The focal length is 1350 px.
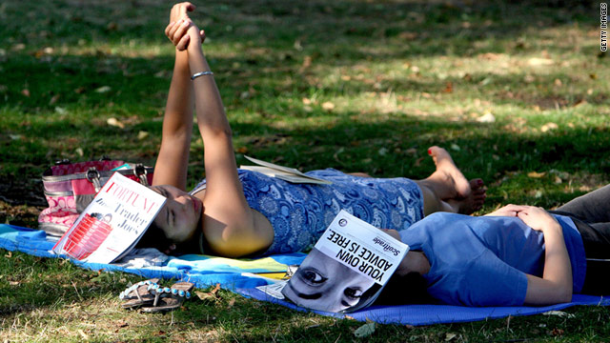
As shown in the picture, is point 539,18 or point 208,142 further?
point 539,18

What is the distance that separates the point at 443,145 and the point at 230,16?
10.9m

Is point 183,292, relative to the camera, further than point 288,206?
No

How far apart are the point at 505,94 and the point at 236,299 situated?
28.8 feet

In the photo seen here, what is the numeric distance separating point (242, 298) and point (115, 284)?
0.62 metres

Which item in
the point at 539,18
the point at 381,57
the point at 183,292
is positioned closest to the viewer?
the point at 183,292

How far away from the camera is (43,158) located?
1076 cm

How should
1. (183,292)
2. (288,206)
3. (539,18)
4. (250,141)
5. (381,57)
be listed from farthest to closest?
1. (539,18)
2. (381,57)
3. (250,141)
4. (288,206)
5. (183,292)

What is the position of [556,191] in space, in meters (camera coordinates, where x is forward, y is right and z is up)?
(9.43, 1.75, -0.14)

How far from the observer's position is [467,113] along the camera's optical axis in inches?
519

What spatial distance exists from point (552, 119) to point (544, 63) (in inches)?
186

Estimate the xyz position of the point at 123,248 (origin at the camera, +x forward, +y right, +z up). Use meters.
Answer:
(6.49, -0.87, -0.37)

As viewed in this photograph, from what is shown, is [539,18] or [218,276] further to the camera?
[539,18]

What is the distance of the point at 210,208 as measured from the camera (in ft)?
21.9

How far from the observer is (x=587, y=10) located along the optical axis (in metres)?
23.1

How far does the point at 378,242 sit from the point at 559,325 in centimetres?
81

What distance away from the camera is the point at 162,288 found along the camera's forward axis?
6090mm

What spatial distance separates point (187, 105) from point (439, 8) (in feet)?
50.8

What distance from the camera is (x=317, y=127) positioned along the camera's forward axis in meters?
12.6

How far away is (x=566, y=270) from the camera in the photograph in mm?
5727

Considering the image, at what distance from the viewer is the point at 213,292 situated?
6.18m

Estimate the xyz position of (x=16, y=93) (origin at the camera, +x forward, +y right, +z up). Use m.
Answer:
(14.09, -3.00, 0.81)

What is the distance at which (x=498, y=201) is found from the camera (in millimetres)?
9250
